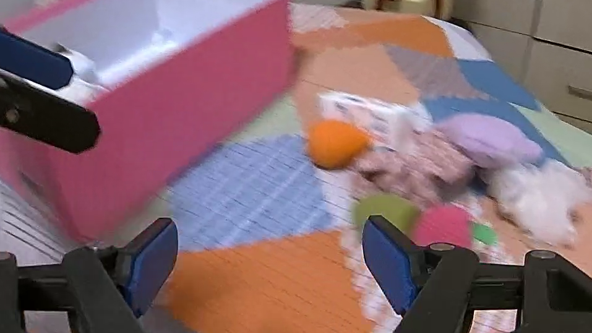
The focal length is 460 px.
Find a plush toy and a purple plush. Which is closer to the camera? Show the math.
Plush toy: pixel (336, 142), depth ≈ 37.8 cm
Purple plush: pixel (494, 142), depth ≈ 30.8 cm
Depths: 30.8 < 37.8
Closer: purple plush
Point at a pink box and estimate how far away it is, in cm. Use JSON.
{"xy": [192, 52], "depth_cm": 34.6}
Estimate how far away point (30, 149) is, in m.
0.268
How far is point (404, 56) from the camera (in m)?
0.525
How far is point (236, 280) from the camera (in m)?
0.298
